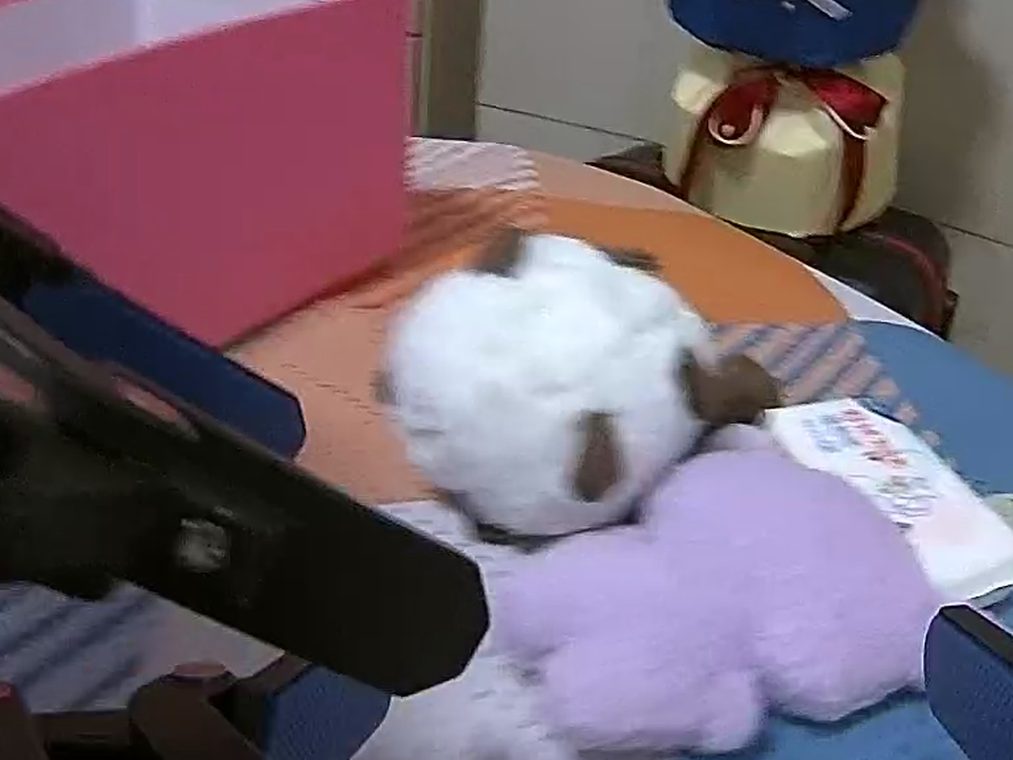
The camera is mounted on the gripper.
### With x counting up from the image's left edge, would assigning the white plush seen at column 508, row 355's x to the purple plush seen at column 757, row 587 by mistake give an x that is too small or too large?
too small

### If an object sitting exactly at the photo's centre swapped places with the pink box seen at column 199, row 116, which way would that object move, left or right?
left

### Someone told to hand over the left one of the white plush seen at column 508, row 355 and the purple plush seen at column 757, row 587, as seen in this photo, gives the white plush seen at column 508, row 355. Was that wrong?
no

